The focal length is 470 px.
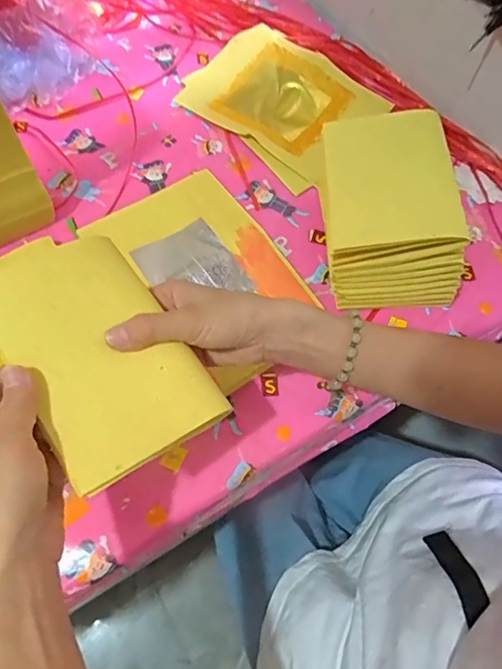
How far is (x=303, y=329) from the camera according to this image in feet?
1.13

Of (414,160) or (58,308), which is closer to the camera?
(58,308)

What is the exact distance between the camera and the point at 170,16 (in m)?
0.65

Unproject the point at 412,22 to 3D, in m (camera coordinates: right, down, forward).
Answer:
(0.190, -0.367, 0.556)

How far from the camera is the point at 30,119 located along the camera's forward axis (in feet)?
1.85

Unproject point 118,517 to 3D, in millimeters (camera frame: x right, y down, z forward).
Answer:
(-109, 150, 388)

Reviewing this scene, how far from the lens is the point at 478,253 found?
19.96 inches

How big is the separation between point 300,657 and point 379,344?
323 mm

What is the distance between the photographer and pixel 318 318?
1.136 feet

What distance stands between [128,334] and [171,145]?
33.5cm

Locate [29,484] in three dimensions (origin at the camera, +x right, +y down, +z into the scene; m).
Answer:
(-0.118, 0.080, 0.252)

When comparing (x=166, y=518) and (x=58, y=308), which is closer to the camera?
(x=58, y=308)

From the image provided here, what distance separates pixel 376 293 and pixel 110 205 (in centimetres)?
29.9

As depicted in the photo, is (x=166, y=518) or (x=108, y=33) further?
(x=108, y=33)

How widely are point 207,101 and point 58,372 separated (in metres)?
0.43

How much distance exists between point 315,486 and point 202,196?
0.42m

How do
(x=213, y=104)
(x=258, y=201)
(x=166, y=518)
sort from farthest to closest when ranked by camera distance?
(x=213, y=104) → (x=258, y=201) → (x=166, y=518)

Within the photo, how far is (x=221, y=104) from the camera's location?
58.2 centimetres

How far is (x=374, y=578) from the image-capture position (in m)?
0.46

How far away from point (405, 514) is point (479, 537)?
0.262 ft

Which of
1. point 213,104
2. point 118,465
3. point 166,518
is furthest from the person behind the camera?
point 213,104

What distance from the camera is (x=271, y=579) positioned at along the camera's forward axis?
0.53m

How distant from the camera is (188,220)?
0.51m
